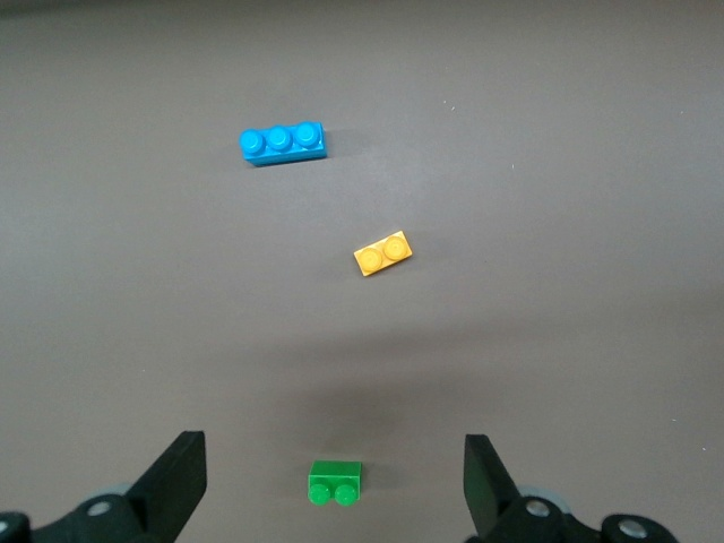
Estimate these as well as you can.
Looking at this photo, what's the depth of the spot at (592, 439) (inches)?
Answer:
About 22 inches.
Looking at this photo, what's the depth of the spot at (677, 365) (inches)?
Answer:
About 21 inches.
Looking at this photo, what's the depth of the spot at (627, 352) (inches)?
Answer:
About 21 inches.
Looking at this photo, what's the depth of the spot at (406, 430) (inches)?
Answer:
About 22 inches.
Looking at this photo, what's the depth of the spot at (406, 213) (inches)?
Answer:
About 21 inches.
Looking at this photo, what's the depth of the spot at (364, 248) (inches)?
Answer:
About 20 inches.
